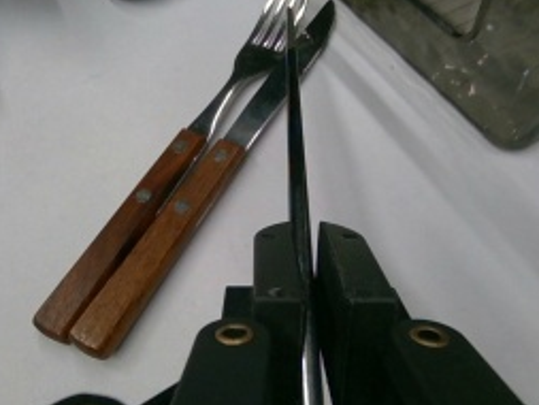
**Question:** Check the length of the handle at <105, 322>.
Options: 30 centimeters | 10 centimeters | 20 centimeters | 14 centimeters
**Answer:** 10 centimeters

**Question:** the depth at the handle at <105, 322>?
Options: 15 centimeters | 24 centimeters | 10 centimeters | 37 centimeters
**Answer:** 15 centimeters

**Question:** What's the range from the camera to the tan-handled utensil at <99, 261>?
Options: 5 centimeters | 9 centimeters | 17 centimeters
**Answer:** 17 centimeters

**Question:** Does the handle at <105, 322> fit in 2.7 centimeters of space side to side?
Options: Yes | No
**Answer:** Yes

